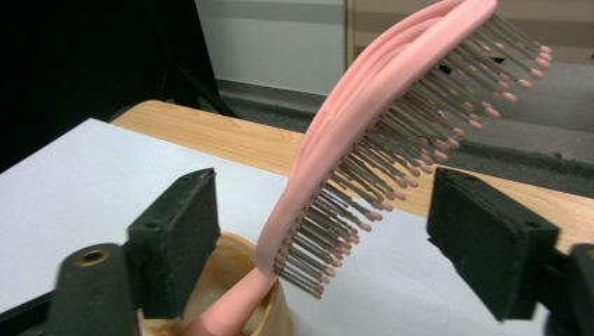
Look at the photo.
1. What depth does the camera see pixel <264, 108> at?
164.0 centimeters
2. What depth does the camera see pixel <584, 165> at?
113.8 centimeters
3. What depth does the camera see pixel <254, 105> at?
167.4 centimeters
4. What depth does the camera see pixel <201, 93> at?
145.1 centimeters
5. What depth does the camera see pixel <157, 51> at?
133.0 centimeters
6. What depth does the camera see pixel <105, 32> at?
120.9 centimeters
